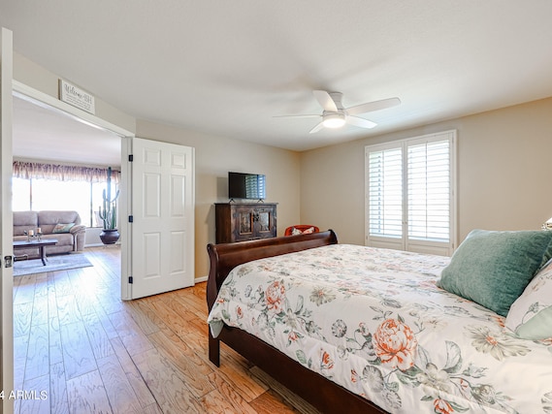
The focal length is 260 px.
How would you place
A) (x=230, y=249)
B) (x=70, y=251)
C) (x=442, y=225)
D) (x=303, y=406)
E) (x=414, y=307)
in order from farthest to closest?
(x=70, y=251), (x=442, y=225), (x=230, y=249), (x=303, y=406), (x=414, y=307)

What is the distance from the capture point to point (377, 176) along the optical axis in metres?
4.20

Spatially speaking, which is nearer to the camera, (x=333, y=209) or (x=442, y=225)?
(x=442, y=225)

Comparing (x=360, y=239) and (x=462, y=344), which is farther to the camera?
(x=360, y=239)

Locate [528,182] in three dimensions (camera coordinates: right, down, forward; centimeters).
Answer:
(297, -28, 285)

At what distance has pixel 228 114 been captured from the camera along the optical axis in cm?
341

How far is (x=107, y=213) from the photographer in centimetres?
814

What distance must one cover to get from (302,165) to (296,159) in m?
0.18

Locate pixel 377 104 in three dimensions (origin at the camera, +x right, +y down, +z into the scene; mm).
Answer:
(945, -946, 2311)

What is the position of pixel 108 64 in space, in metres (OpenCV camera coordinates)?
(-1.43, -1.22, 2.27)

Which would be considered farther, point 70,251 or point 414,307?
point 70,251

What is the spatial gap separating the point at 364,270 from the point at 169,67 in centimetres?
236

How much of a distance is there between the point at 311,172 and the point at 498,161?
3.06 metres

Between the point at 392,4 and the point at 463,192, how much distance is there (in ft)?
9.18

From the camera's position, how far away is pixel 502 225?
10.0 ft

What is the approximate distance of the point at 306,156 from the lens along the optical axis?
5501 millimetres

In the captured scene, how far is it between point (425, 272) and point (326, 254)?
88 centimetres

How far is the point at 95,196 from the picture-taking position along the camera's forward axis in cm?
817

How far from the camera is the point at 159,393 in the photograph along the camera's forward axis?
176 cm

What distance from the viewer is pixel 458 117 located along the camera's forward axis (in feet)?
11.0

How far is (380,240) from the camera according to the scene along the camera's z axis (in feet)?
13.7

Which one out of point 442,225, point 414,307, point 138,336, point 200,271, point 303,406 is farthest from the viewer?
point 200,271

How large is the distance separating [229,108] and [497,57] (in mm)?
2639
